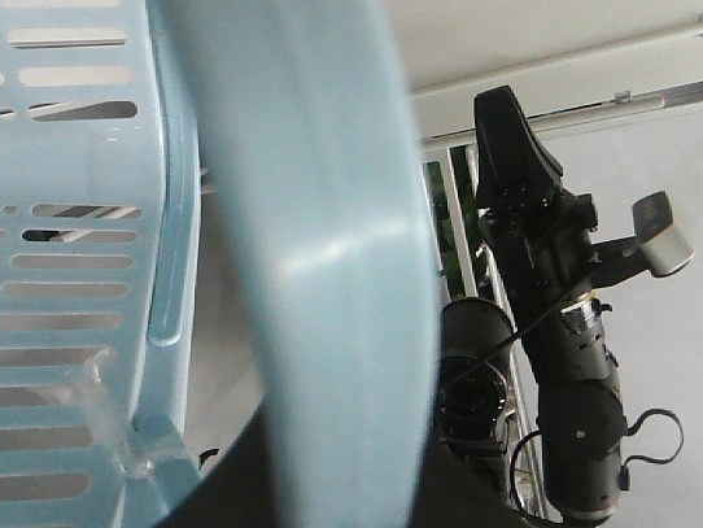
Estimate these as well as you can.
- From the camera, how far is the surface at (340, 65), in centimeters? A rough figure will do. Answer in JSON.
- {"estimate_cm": 6}
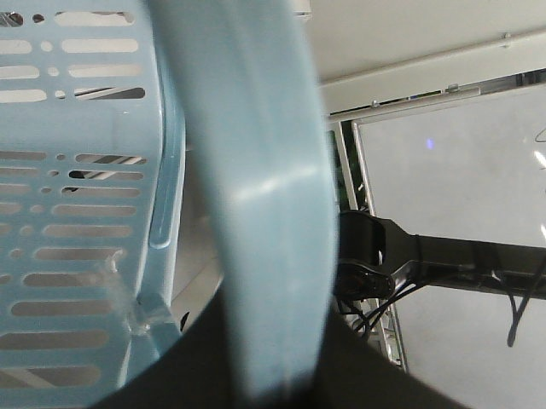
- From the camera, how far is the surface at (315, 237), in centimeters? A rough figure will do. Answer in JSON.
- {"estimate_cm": 6}
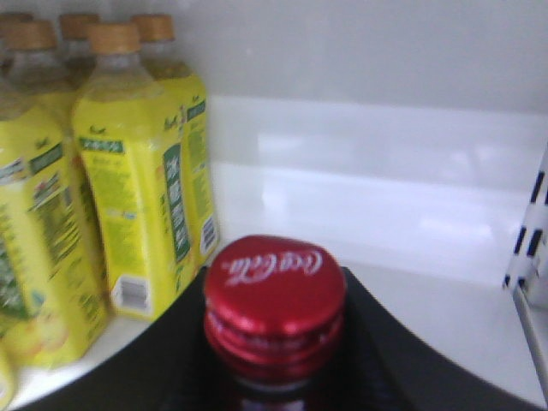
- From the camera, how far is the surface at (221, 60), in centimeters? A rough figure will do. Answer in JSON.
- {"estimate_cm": 35}
